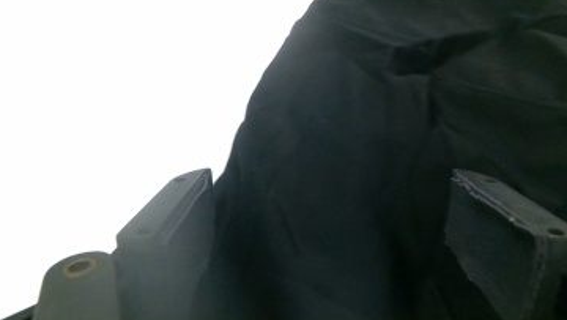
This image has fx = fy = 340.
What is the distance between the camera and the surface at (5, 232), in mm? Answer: 145
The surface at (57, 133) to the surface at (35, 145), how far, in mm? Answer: 11
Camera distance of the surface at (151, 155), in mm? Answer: 162
